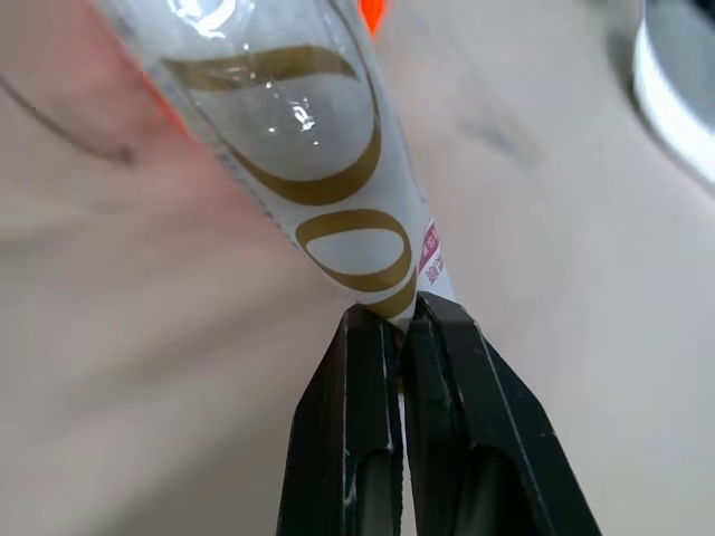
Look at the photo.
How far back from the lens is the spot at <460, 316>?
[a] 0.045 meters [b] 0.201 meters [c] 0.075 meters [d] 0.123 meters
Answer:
c
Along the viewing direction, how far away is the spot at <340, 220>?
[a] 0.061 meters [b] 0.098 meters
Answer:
a
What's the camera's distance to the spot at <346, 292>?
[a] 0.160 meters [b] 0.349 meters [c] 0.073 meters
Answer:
c
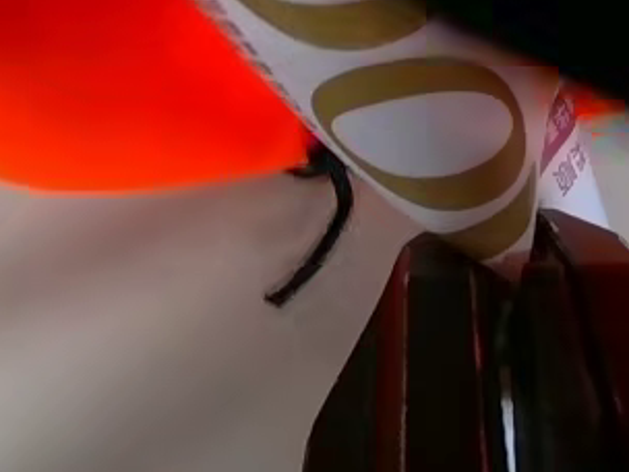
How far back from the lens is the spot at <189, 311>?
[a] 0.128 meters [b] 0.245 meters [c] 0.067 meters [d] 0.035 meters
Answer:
a
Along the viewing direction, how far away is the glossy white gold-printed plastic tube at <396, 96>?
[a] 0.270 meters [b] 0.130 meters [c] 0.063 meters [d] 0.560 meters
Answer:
c
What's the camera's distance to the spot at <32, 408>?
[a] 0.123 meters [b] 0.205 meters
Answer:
a
